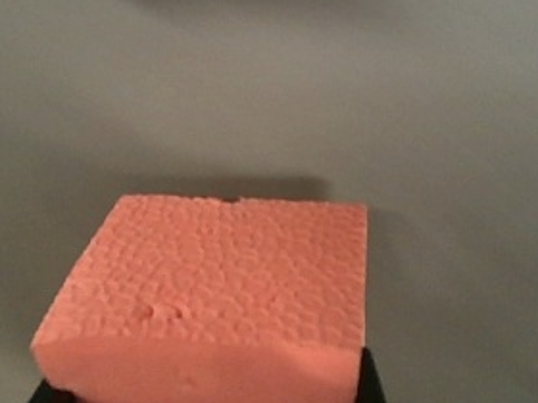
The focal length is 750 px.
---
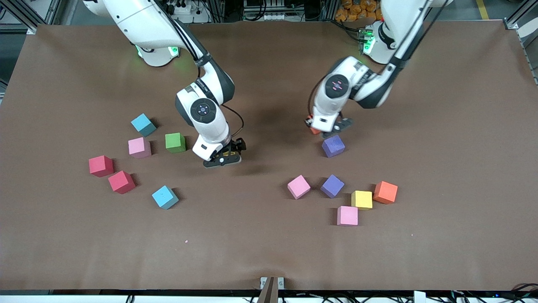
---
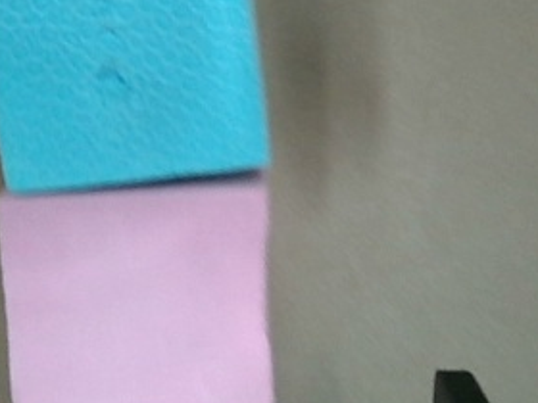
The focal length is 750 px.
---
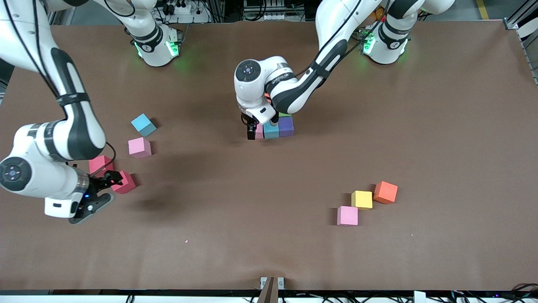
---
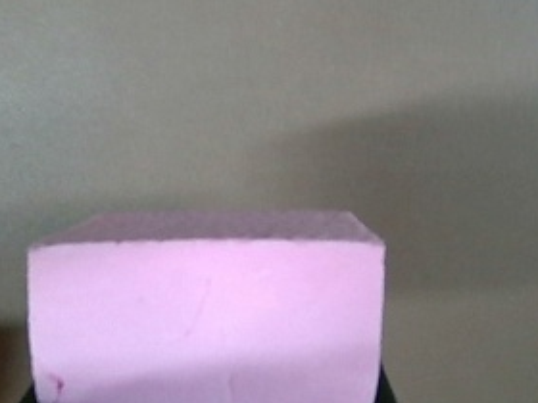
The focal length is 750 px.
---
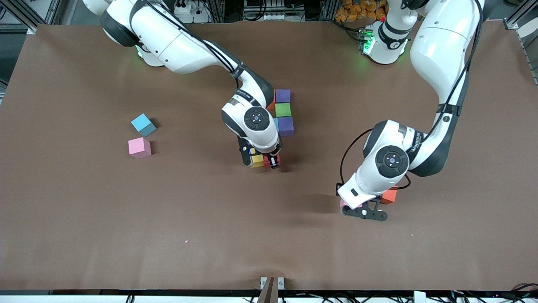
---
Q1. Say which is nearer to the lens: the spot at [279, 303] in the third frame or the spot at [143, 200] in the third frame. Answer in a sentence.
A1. Between the spot at [279, 303] in the third frame and the spot at [143, 200] in the third frame, the one more in the foreground is the spot at [143, 200] in the third frame.

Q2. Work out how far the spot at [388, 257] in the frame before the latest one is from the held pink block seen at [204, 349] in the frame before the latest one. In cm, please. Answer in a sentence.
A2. The segment joining the spot at [388, 257] in the frame before the latest one and the held pink block seen at [204, 349] in the frame before the latest one has a length of 17 cm.

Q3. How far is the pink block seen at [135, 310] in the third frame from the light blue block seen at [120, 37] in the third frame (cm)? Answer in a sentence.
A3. The segment joining the pink block seen at [135, 310] in the third frame and the light blue block seen at [120, 37] in the third frame has a length of 6 cm.

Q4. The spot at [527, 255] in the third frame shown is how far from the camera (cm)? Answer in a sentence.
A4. Relative to the camera, the spot at [527, 255] in the third frame shown sits at a depth of 23 cm.

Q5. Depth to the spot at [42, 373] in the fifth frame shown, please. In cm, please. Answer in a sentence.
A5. The camera is separated from the spot at [42, 373] in the fifth frame shown by 13 cm.

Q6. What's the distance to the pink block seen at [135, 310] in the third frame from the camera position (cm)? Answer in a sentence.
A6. Along the camera's viewing axis, the pink block seen at [135, 310] in the third frame is 16 cm out.

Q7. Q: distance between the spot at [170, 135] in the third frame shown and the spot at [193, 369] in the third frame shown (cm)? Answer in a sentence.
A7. distance from the spot at [170, 135] in the third frame shown to the spot at [193, 369] in the third frame shown is roughly 5 cm

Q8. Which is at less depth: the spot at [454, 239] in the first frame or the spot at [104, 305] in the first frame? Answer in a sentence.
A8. Of the spot at [104, 305] in the first frame and the spot at [454, 239] in the first frame, the one nearer the lens is the spot at [104, 305] in the first frame.

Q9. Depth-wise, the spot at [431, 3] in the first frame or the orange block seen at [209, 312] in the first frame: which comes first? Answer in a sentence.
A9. The nearer to the camera, of the spot at [431, 3] in the first frame and the orange block seen at [209, 312] in the first frame, is the orange block seen at [209, 312] in the first frame.

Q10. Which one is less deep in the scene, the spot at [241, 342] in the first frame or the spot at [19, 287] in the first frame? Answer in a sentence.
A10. Checking the spot at [241, 342] in the first frame against the spot at [19, 287] in the first frame, the one with less depth is the spot at [241, 342] in the first frame.

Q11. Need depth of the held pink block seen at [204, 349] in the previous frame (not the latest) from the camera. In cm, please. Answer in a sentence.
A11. From where the picture was taken, the held pink block seen at [204, 349] in the previous frame (not the latest) is about 13 cm away.

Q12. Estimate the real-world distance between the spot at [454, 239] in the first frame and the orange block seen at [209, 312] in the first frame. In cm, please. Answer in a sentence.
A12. Between the spot at [454, 239] in the first frame and the orange block seen at [209, 312] in the first frame, the distance is 8 cm.

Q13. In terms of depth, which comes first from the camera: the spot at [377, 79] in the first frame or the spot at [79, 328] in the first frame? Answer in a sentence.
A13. In the depth comparison of the spot at [377, 79] in the first frame and the spot at [79, 328] in the first frame, the closer one is the spot at [79, 328] in the first frame.

